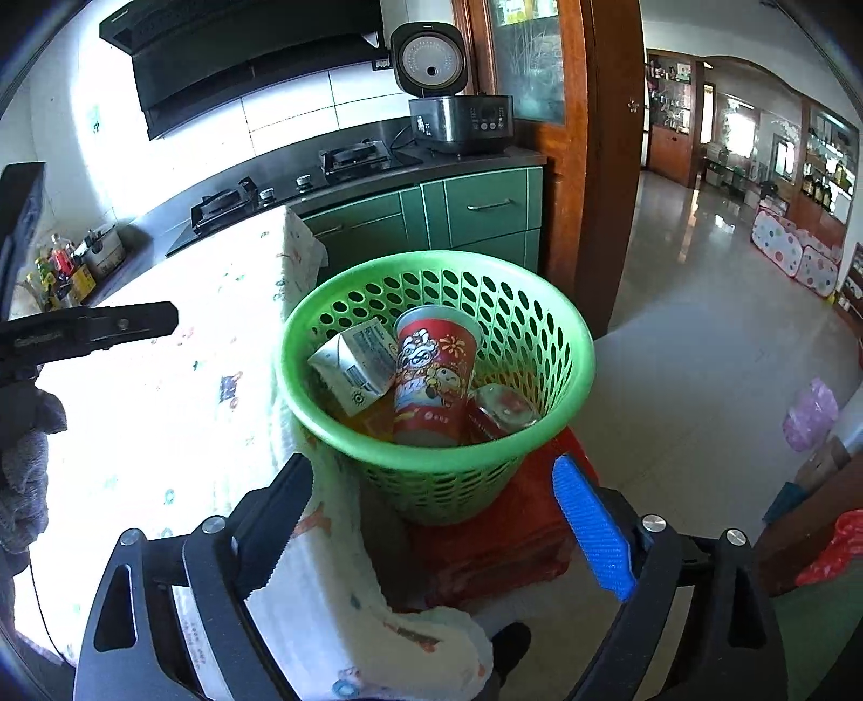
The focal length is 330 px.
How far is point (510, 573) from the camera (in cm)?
52.0
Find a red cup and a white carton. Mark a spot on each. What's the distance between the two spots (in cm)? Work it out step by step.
Red cup: pixel (432, 372), depth ≈ 27.9 cm
White carton: pixel (354, 362), depth ≈ 27.0 cm
Gap in the image plane ≈ 6.5 cm
Depth gap = 27.9 - 27.0 = 0.9 cm
Total distance = √(gap in the image plane² + depth gap²) = √(6.5² + 0.9²) = 6.6 cm
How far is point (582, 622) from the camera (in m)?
0.617
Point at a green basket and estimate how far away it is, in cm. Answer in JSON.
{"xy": [572, 345], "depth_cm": 27.1}
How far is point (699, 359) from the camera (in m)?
1.166
